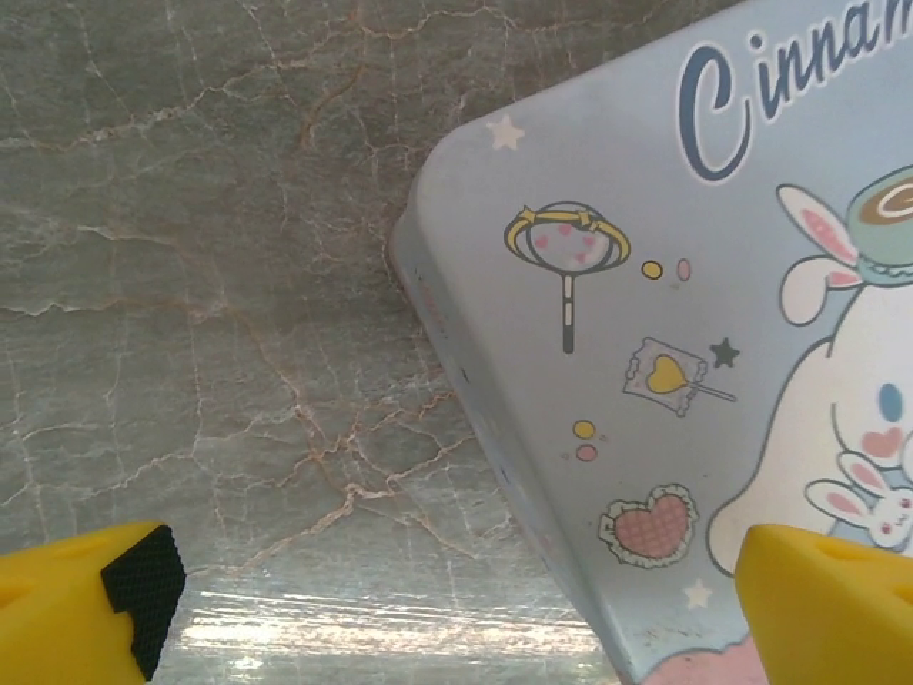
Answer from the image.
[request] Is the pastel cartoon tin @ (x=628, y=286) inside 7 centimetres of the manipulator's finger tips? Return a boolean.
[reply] true
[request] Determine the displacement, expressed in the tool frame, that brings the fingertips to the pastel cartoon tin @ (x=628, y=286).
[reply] 2.9 centimetres to the right, then 3.9 centimetres up, then 2.2 centimetres forward
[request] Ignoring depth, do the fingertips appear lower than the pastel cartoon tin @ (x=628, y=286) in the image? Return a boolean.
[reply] true
